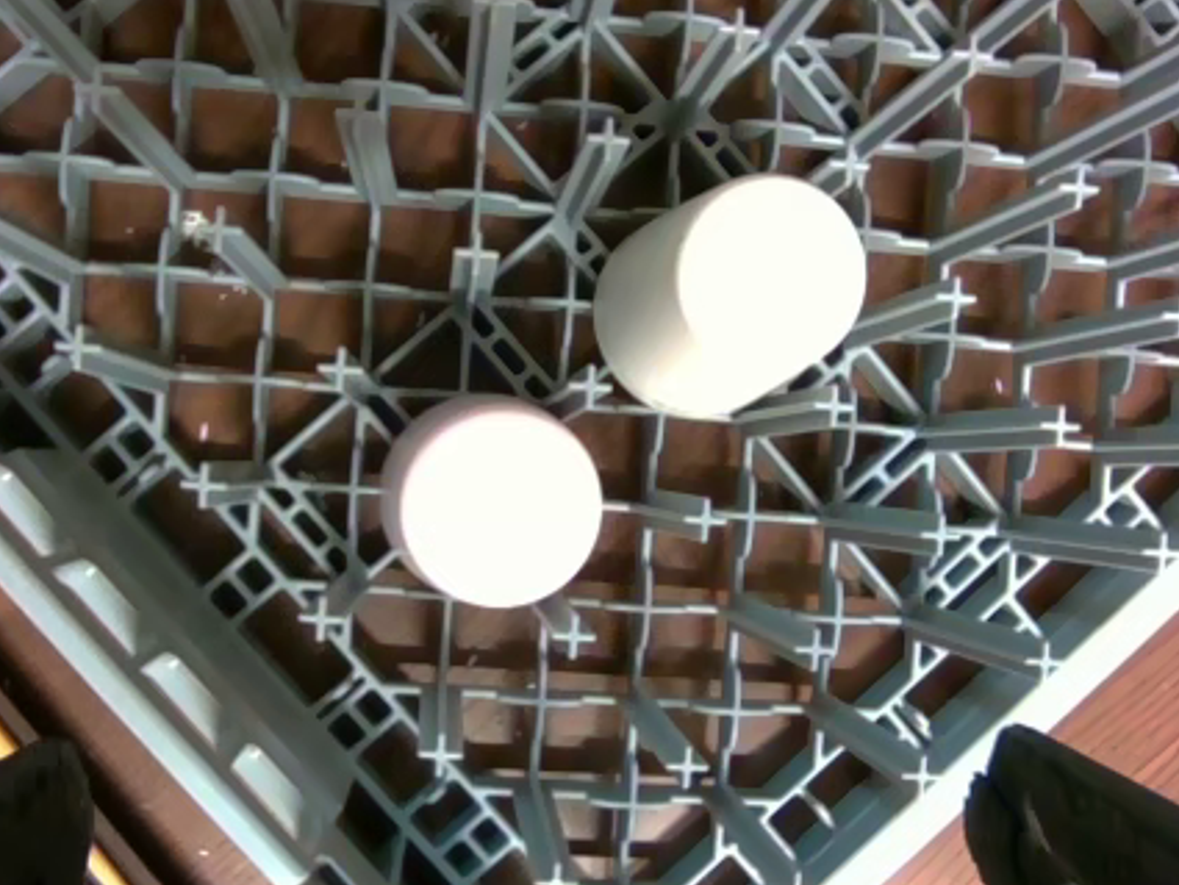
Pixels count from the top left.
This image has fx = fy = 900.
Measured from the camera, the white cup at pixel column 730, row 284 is 257 millimetres away.
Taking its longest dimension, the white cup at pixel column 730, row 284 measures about 89 millimetres.
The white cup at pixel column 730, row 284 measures 60 millimetres across.
